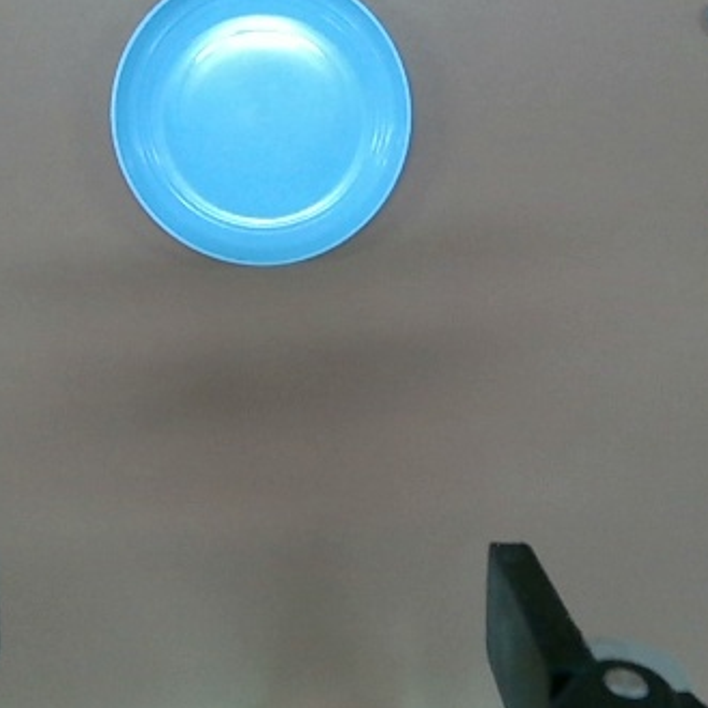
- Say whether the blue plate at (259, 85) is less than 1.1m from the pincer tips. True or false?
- true
